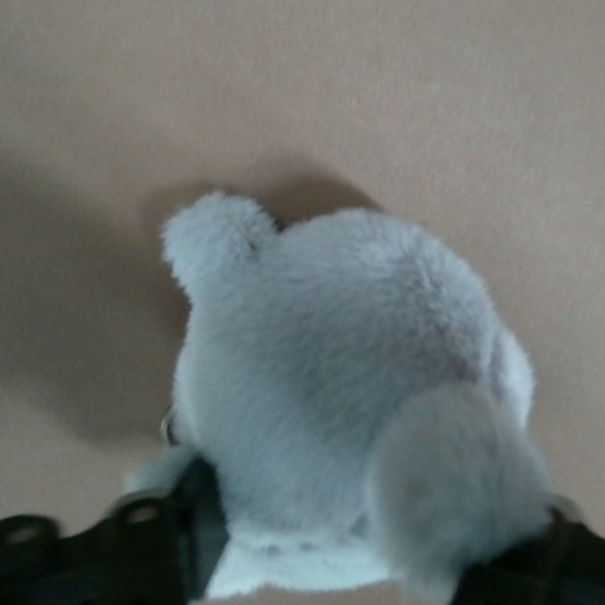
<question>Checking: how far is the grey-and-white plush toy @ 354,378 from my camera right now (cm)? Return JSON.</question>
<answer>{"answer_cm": 12.6}</answer>
